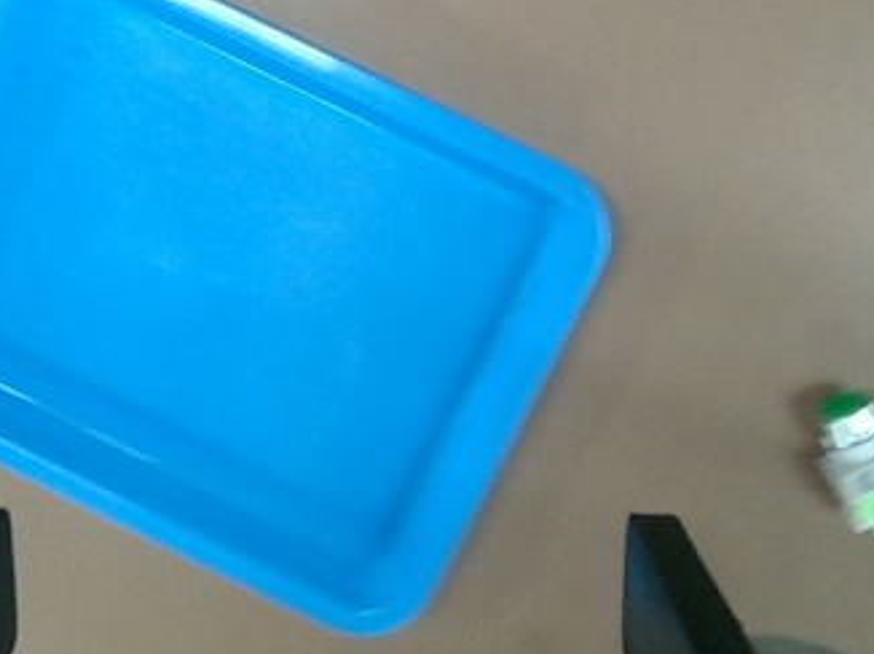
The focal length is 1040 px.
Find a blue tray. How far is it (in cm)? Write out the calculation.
Position in the image: (199, 274)
Edge pixels: (99, 506), (324, 52)
Size in pixels = sqrt((324 - 99)^2 + (506 - 52)^2) = 507 px
Physical size: about 25.8 cm
Depth = focal length * physical size / size in pixels = 1040 * 25.8 / 507 = 52.9 cm
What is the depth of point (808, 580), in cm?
53.7
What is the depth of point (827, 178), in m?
0.515
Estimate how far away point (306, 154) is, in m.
0.531
